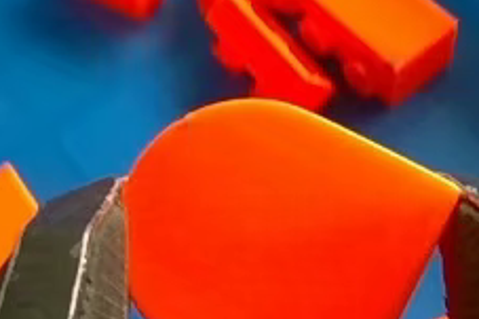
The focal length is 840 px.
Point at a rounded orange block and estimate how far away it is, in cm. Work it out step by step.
Location: (285, 235)
Edge pixels: (128, 178), (400, 314)
Size in the image = √((400 - 128)² + (314 - 178)²) = 304 px
True size ≈ 3.6 cm
Depth = focal length · true size / size in the image = 840 · 3.6 / 304 = 9.9 cm
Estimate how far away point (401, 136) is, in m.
0.184
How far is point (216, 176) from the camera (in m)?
0.099
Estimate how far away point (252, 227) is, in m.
0.098
